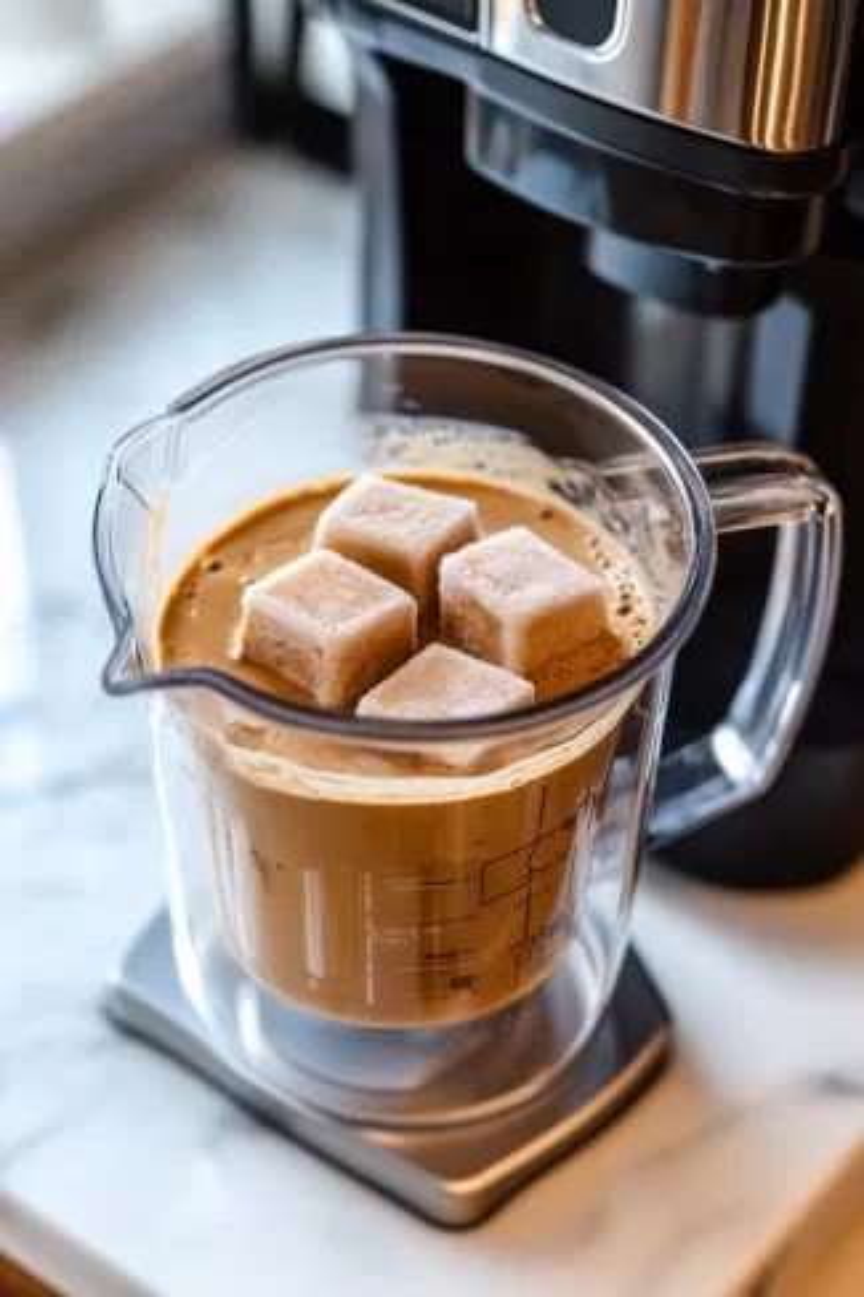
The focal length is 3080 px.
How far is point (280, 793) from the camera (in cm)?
51.1
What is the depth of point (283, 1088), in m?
0.57
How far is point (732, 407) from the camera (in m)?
0.62
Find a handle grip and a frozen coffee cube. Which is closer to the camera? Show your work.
Handle grip: pixel (777, 639), depth ≈ 56.8 cm
Frozen coffee cube: pixel (328, 625), depth ≈ 51.2 cm
Depths: 51.2 < 56.8
Closer: frozen coffee cube
